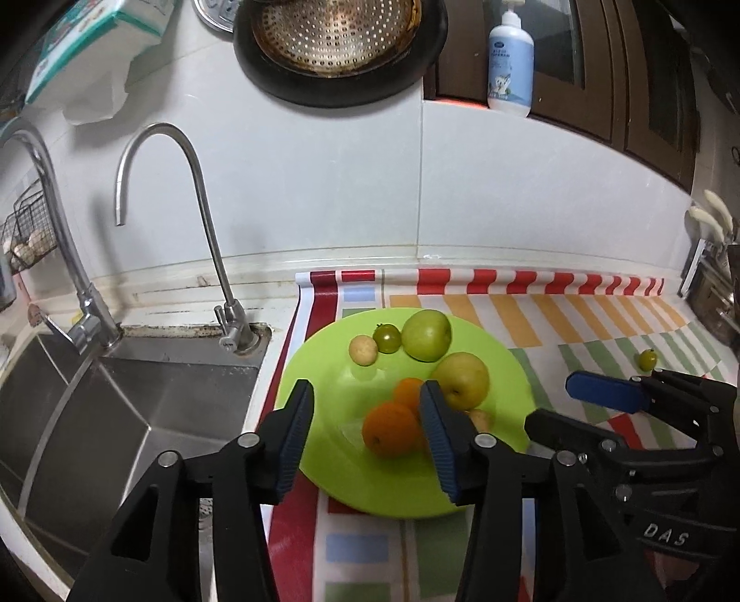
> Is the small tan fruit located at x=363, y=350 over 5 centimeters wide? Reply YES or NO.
NO.
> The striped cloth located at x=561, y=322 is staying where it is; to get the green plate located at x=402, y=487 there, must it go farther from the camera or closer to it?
Farther.
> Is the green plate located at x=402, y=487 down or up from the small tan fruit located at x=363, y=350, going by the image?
Down.
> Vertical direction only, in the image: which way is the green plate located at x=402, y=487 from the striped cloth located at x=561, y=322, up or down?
Down.
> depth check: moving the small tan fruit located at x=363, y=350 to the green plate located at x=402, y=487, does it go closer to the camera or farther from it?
Closer.
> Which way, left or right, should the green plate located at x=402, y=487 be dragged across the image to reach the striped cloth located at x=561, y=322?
Right.
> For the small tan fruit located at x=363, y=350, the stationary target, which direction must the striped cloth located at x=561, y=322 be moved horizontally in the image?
Left.
